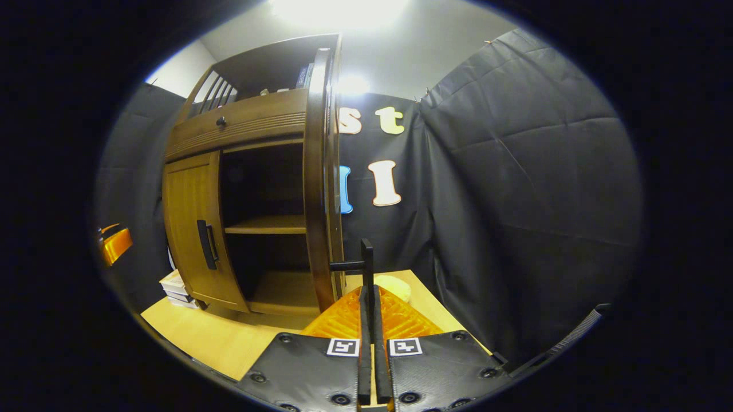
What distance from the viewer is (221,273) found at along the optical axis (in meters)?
0.36

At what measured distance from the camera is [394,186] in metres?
1.25

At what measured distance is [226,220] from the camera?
0.39 meters

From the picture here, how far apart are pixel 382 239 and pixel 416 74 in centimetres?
171.6

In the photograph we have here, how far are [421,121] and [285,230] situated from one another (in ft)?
4.43

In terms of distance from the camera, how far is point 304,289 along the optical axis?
0.59 m

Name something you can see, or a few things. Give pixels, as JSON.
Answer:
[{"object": "light wood tabletop", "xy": [201, 335]}]

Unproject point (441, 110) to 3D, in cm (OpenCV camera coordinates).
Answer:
(47.2, -72.2, 95.0)

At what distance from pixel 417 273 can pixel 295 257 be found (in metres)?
0.88

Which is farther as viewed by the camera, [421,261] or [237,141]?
[421,261]

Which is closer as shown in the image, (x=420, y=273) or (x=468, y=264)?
(x=468, y=264)

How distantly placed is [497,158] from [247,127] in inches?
33.47

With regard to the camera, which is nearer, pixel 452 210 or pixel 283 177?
pixel 283 177

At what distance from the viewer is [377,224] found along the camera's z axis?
48.83 inches

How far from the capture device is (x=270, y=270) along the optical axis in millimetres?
716

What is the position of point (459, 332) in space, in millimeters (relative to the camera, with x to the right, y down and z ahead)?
(43, 65, 60)

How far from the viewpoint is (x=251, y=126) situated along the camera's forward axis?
0.34 m

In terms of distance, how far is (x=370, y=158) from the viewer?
1.20m
